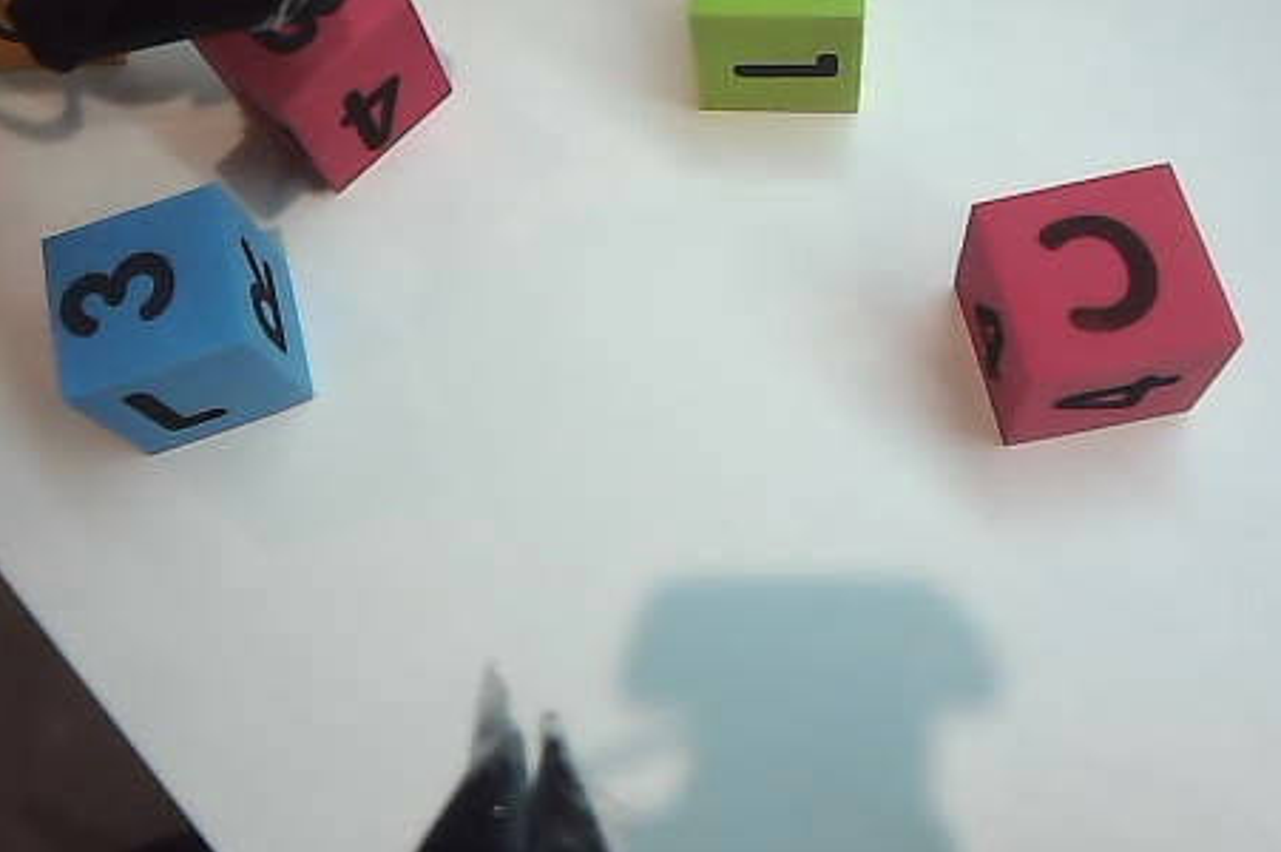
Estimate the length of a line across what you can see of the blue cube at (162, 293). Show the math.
Real span ≈ 6.6 cm
Endpoints: (136, 211), (207, 432)
Span in pixels = sqrt((207 - 136)^2 + (432 - 211)^2) = 232 px
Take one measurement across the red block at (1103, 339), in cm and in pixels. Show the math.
Real span ≈ 6.5 cm
Endpoints: (1070, 186), (1122, 422)
Span in pixels = sqrt((1122 - 1070)^2 + (422 - 186)^2) = 242 px
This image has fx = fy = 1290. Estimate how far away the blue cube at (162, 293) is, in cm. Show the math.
Distance from the camera = focal length * real span / span in pixels = 1290 * 6.6 / 232 = 36.7 cm
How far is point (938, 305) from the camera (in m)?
0.371
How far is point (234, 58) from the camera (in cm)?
37.4
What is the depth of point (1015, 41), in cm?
40.6
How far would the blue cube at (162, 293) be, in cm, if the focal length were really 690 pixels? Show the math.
Distance from the camera = focal length * real span / span in pixels = 690 * 6.6 / 232 = 19.6 cm
